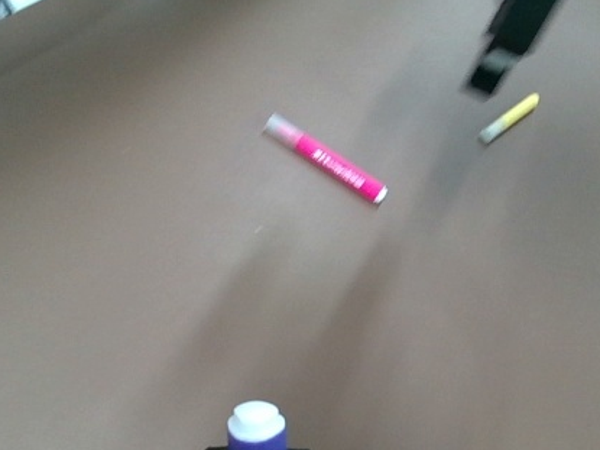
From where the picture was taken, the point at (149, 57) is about 56 centimetres away.
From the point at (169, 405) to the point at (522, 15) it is 36 centimetres.
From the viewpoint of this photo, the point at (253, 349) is 42 centimetres away.
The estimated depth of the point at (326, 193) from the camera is 54 centimetres.
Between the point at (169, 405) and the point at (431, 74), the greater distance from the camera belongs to the point at (431, 74).
